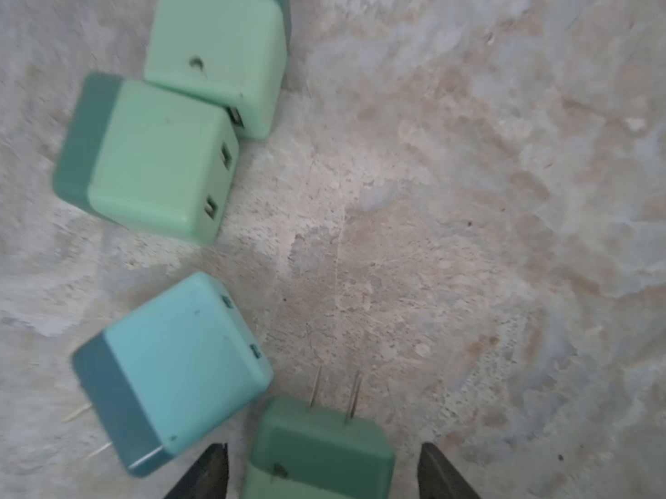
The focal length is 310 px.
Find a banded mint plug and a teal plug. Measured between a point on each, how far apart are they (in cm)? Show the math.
Banded mint plug: pixel (154, 157), depth: about 9.5 cm
Teal plug: pixel (177, 367), depth: about 8.8 cm
Offset across the image: about 6.0 cm
Depth offset = 9.5 - 8.8 = 0.7 cm
Straight-line distance = sqrt(offset across the image^2 + depth offset^2) = sqrt(6.0^2 + 0.7^2) = 6.0 cm
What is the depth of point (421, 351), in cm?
11.7
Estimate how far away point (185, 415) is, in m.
0.09
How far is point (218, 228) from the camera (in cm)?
11.3
